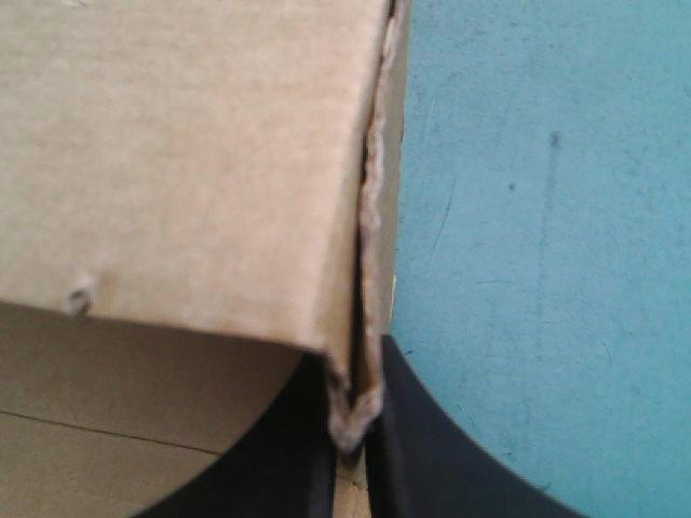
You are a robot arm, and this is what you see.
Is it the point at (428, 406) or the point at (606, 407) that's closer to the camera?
point at (428, 406)
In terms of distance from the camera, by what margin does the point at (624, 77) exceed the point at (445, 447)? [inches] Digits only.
9.2
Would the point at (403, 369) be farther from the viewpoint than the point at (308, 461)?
yes
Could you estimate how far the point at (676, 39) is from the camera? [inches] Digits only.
12.3
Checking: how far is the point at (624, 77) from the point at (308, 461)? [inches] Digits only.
12.4
